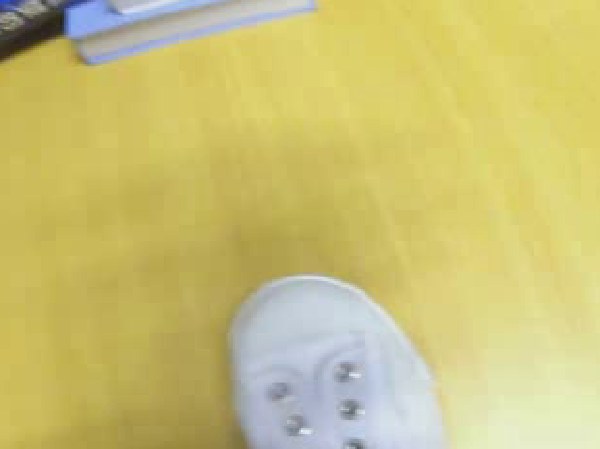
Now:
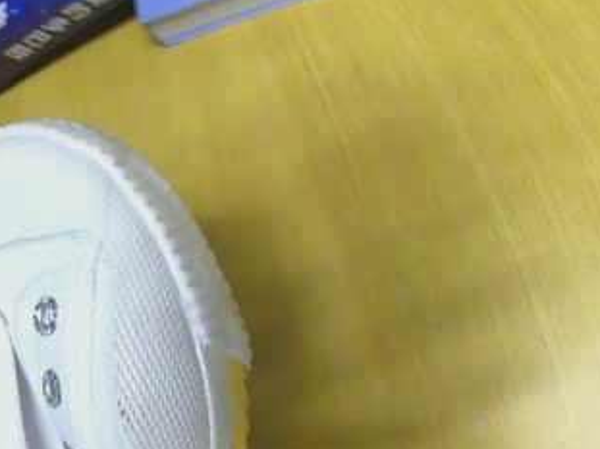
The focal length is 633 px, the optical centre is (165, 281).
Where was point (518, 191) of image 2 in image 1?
[415, 221]
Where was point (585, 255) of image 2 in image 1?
[478, 284]
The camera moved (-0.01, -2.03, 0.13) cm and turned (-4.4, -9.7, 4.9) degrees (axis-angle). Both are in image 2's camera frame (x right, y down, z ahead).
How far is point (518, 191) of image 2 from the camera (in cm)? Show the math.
Same point in image 1: (415, 221)
Lens distortion: too large to triangulate
Depth by eye ≈ 27.7 cm
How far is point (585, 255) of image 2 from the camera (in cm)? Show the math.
Same point in image 1: (478, 284)
Lens distortion: too large to triangulate
Depth by eye ≈ 25.3 cm
